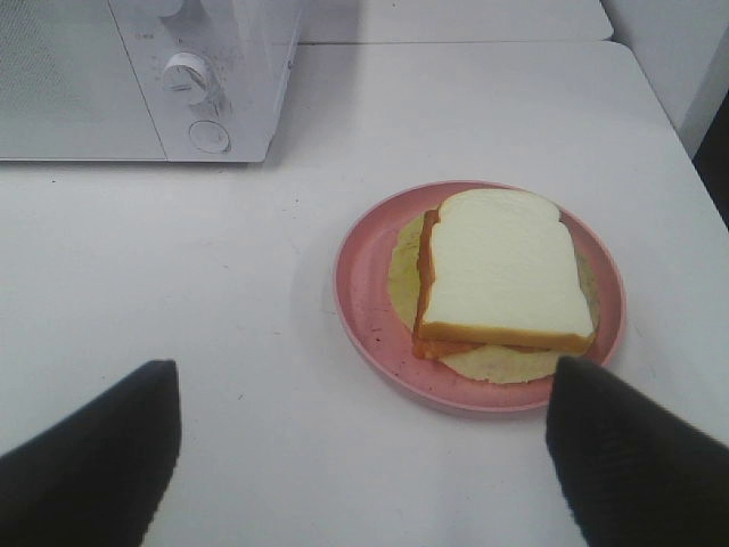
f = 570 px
the round pink plate at x=366, y=300 z distance from camera - 0.427 m.
the surface at x=165, y=511 z distance from camera - 0.342 m.
the surface at x=624, y=34 z distance from camera - 0.693 m.
the surface at x=96, y=276 z distance from camera - 0.464 m.
the surface at x=289, y=209 z distance from camera - 0.507 m.
the surface at x=435, y=495 z distance from camera - 0.336 m.
the surface at x=320, y=60 range from camera - 0.672 m.
